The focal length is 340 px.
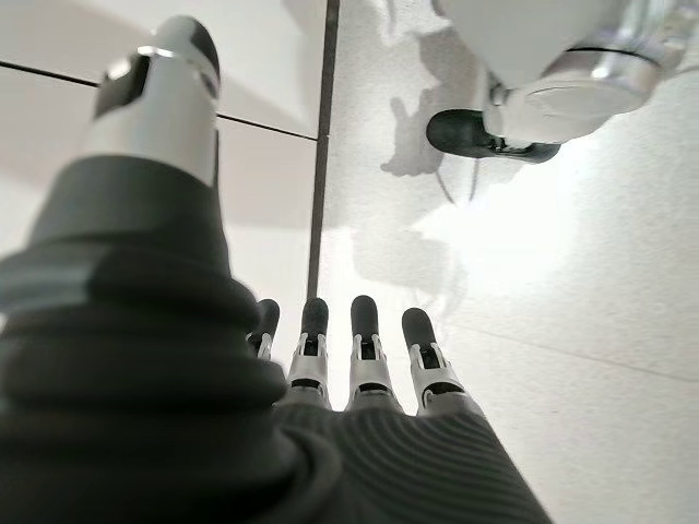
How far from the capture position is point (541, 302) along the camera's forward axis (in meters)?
0.560

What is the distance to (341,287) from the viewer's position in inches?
26.59

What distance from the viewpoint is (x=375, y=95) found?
58.2 centimetres

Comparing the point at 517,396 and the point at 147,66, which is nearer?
the point at 147,66

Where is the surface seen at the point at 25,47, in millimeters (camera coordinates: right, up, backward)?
(-177, 115, -209)

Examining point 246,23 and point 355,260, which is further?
point 355,260

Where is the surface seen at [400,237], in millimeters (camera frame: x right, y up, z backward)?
(134, 9, -615)

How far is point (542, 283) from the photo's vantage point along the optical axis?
55.3cm

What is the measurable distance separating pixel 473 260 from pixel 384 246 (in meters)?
0.148

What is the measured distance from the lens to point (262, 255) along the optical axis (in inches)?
18.30

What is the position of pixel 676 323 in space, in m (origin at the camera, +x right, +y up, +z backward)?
(0.502, -0.116, -0.506)

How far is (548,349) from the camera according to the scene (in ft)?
1.870

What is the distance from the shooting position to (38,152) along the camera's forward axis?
0.223 metres

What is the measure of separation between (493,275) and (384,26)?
1.438 ft

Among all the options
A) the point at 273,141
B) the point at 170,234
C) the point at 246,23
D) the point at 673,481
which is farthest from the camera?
the point at 673,481

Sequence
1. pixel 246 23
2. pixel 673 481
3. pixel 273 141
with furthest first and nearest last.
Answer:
pixel 673 481
pixel 273 141
pixel 246 23

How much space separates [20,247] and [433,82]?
0.547 metres

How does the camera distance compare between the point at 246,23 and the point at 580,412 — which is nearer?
the point at 246,23

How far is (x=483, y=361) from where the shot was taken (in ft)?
2.005

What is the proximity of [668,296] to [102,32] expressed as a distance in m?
0.726

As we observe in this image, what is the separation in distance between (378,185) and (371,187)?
12mm

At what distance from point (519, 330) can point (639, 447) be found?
0.809 ft

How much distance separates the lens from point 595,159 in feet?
1.634
